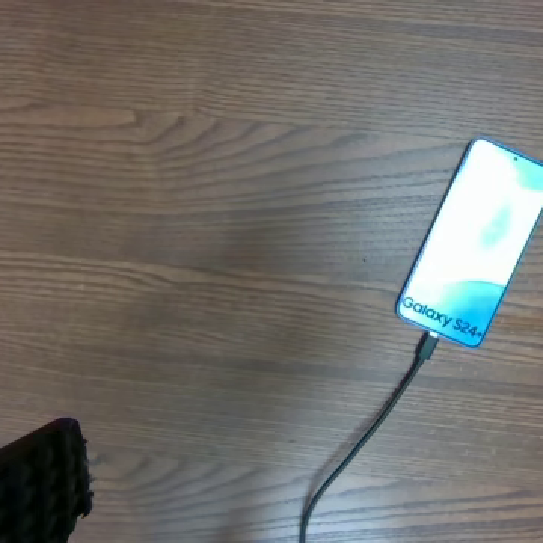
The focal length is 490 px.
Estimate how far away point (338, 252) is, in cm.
40.0
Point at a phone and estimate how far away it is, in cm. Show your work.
Location: (498, 195)
Opposite edges: (434, 332), (517, 153)
Size in the image = √((517 - 434)² + (332 - 153)²) = 197 px
True size ≈ 15.7 cm
Distance = focal length · true size / size in the image = 490 · 15.7 / 197 = 39.1 cm
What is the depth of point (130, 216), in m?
0.398
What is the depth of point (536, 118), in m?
0.395
